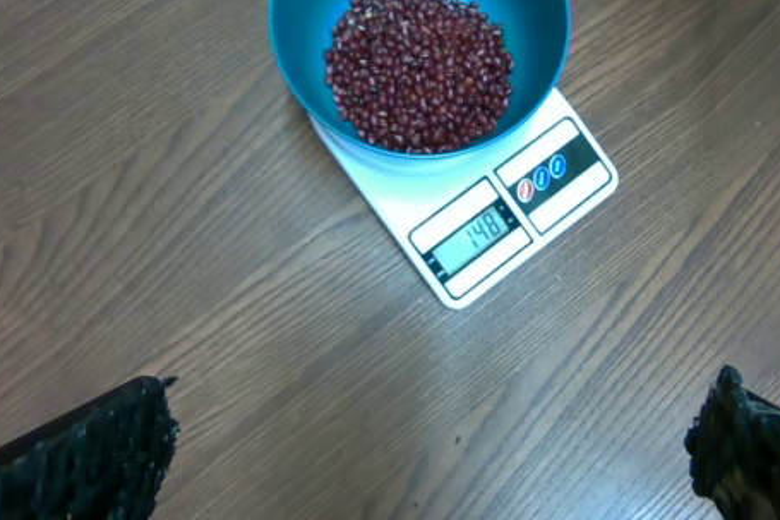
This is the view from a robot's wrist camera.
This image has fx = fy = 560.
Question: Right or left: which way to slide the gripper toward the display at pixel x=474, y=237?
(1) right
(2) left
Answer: 1

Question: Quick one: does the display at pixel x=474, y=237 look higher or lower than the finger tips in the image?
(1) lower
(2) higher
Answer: 2

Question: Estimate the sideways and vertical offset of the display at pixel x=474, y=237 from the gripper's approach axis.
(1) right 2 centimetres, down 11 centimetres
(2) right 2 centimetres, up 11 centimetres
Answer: 1

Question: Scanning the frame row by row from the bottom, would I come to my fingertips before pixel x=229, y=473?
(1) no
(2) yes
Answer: 1

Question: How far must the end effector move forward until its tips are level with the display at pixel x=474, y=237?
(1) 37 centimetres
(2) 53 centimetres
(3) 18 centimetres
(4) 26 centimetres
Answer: 4

